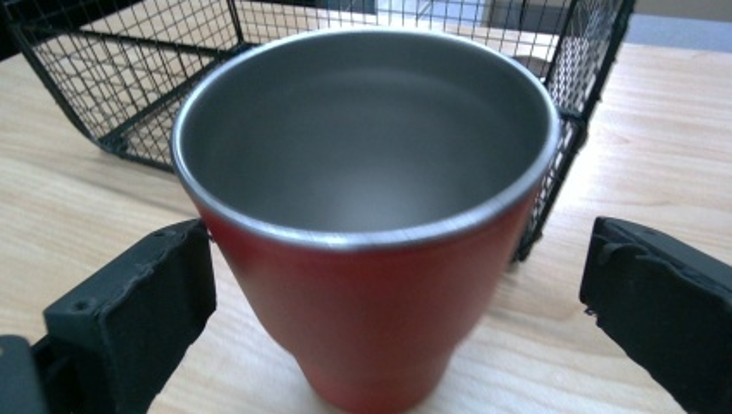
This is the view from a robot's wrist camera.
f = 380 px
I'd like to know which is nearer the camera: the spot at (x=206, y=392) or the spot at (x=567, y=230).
The spot at (x=206, y=392).

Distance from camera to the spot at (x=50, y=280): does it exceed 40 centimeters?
No.

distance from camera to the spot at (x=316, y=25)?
Approx. 47.2 centimeters.

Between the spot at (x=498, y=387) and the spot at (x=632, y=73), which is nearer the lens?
The spot at (x=498, y=387).

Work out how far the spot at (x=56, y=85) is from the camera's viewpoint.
Approx. 25.7 centimeters.

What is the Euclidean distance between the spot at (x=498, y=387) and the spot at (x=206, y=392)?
Approx. 13.1 centimeters.

